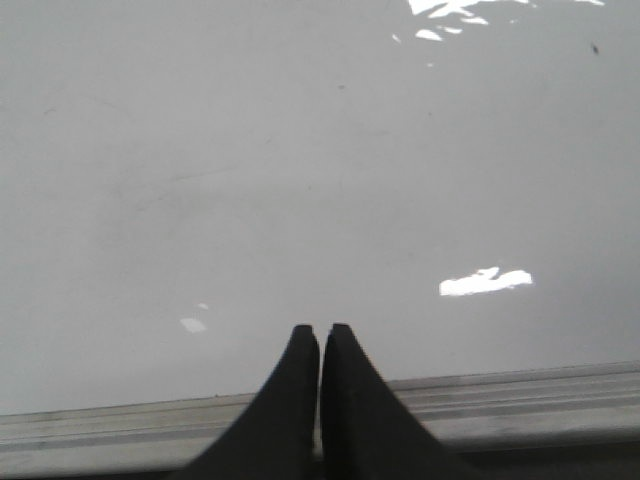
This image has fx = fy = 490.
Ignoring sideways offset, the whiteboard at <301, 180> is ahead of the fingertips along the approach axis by 0.065 m.
